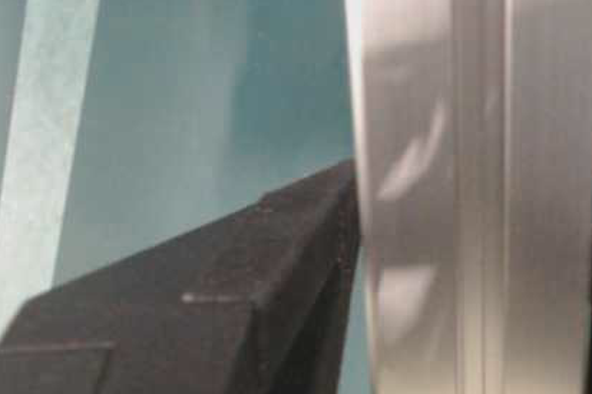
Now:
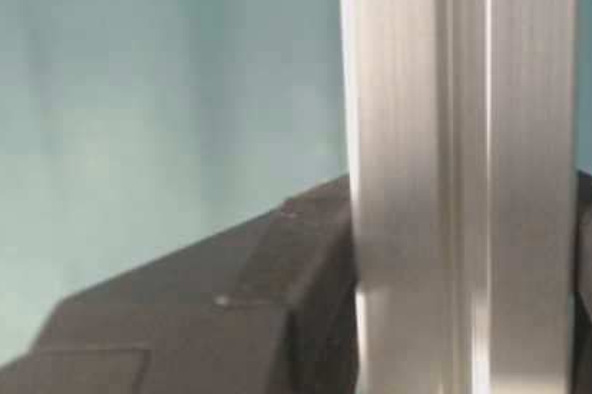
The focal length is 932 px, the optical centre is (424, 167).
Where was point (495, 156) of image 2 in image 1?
moved
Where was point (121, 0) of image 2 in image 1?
out of view
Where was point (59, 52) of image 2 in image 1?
out of view
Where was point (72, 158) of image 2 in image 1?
out of view
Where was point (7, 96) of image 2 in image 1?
out of view
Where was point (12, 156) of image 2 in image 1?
out of view
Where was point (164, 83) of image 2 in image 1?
out of view
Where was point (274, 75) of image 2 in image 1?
out of view
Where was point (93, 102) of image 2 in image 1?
out of view
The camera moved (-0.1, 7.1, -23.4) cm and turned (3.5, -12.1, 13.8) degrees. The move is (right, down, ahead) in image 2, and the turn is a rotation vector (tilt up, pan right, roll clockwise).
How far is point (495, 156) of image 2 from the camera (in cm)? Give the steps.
Match in image 1: it moved, so can't triangulate
Depth ≈ 11.7 cm
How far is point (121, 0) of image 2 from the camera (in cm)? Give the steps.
Match in image 1: out of view, so can't triangulate
Depth ≈ 38.5 cm
